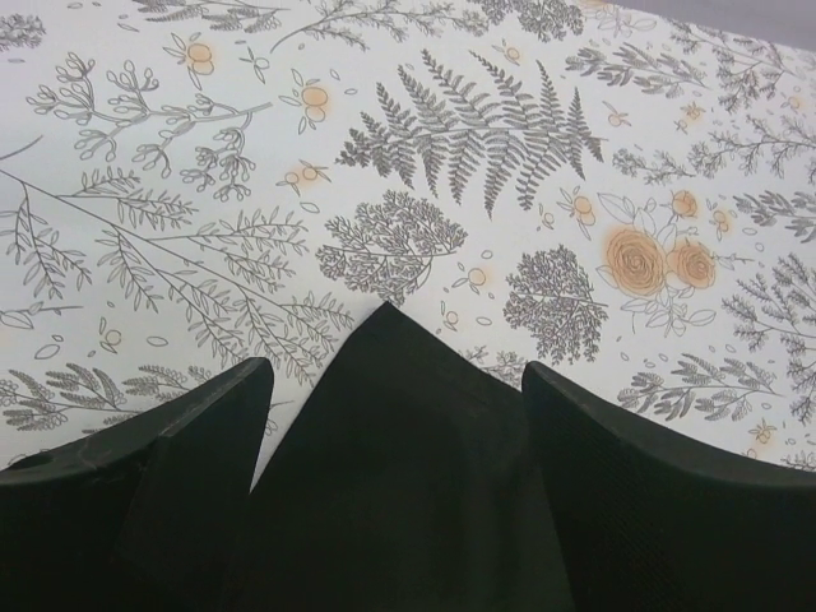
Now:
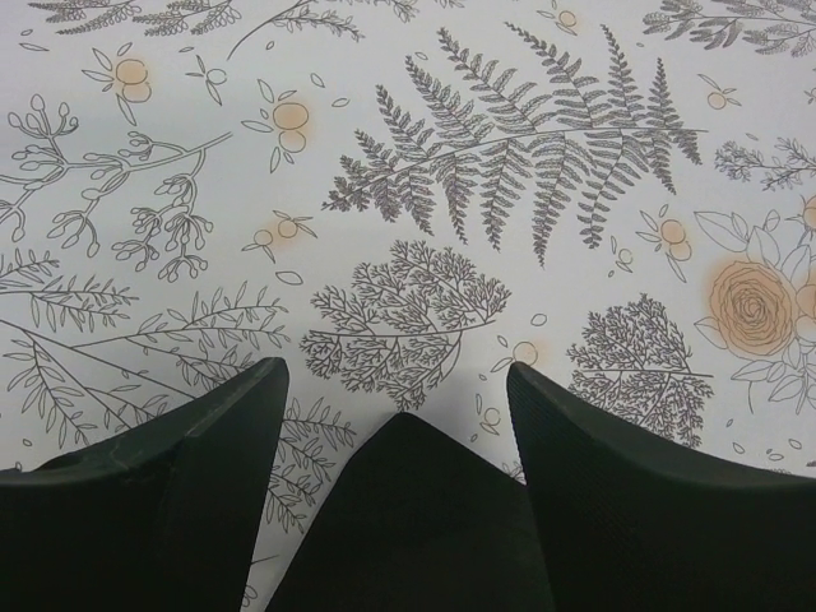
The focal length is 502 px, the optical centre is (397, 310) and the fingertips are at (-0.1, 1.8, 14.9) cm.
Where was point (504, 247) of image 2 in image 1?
[463, 203]
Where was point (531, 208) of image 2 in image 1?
[483, 178]
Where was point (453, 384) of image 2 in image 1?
[425, 293]
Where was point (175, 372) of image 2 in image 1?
[223, 265]
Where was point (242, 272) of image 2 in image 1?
[276, 200]
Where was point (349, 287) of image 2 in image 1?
[353, 218]
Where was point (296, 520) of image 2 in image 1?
[308, 377]
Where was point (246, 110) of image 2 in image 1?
[282, 89]
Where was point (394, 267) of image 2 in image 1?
[385, 207]
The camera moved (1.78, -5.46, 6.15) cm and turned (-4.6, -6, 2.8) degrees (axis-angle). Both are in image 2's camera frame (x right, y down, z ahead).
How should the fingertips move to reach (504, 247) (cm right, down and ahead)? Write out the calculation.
In image 1: (463, 203)
Lens distortion: small
With the camera's turn undone = (463, 203) rotated by (4.6, 6, -2.8) degrees = (513, 153)
Parallax in y = 153 - 247 = -94 px
Pixels from centre = 153 - 310 = -157 px
Depth = (focal length × move down - pixels from centre × move ahead) / parallax = (502 × (-5.46) - (-157) × 6.15) / (-94) = (-2740.92 - (-965.55)) / (-94) = -1775.37 / (-94) = 18.9 cm
Right of the camera = (x - centre x) × depth / focal length = (504 - 397) × 18.9 / 502 = 4.0 cm
Down from the camera = (y - centre y) × depth / focal length = (247 - 310) × 18.9 / 502 = -2.4 cm
From the fingertips = (right, down, depth) - fingertips = (4.0, -2.4, 18.9) - (-0.1, 1.8, 14.9) = (4.1, -4.2, 4.0) cm
Would the fingertips close on that exact spot? no
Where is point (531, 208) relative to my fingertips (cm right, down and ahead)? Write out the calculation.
In image 1: (483, 178)
Lens distortion: small
With the camera's turn undone = (483, 178) rotated by (4.6, 6, -2.8) degrees = (533, 125)
Parallax in y = 125 - 208 = -83 px
Pixels from centre = 125 - 310 = -185 px
Depth = (focal length × move down - pixels from centre × move ahead) / parallax = (502 × (-5.46) - (-185) × 6.15) / (-83) = (-2740.92 - (-1137.75)) / (-83) = -1603.17 / (-83) = 19.3 cm
Right of the camera = (x - centre x) × depth / focal length = (531 - 397) × 19.3 / 502 = 5.2 cm
Down from the camera = (y - centre y) × depth / focal length = (208 - 310) × 19.3 / 502 = -3.9 cm
From the fingertips = (right, down, depth) - fingertips = (5.2, -3.9, 19.3) - (-0.1, 1.8, 14.9) = (5.3, -5.7, 4.4) cm
Would the fingertips close on that exact spot? no
